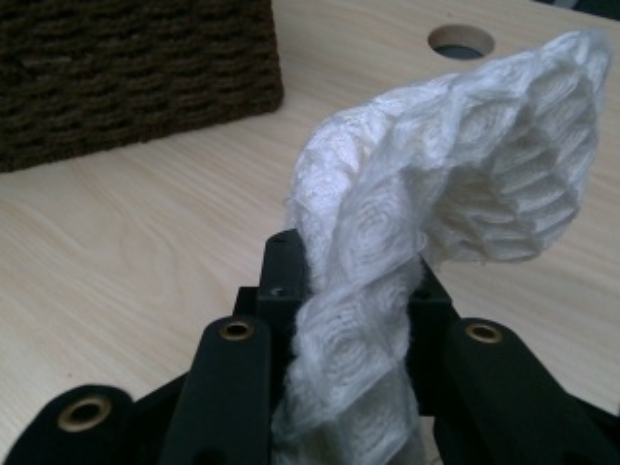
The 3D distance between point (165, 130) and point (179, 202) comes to 2.3 inches.
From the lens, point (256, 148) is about 10.6 inches away.
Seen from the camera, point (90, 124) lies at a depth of 9.9 inches.
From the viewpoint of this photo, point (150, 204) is 9.6 inches away.
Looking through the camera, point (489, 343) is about 2.7 inches away.
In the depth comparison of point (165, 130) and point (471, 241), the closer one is point (471, 241).
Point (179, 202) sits 9.7 inches from the camera.
